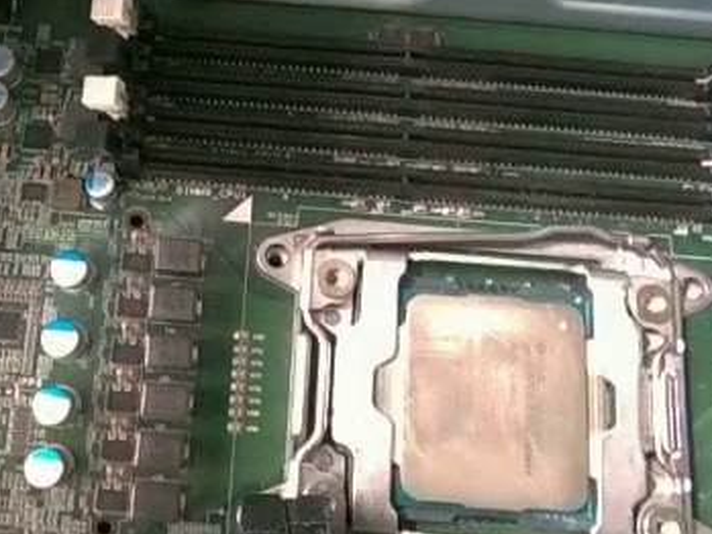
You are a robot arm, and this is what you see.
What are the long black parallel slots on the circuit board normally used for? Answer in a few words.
Holding memory (RAM) modules

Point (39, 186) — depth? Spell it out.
one hundred seventy-five millimetres

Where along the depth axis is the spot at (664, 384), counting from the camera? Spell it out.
one hundred eighty-five millimetres

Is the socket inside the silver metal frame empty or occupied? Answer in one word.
Occupied

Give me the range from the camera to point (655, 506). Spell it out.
one hundred seventy-nine millimetres

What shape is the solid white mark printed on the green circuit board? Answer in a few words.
A triangle

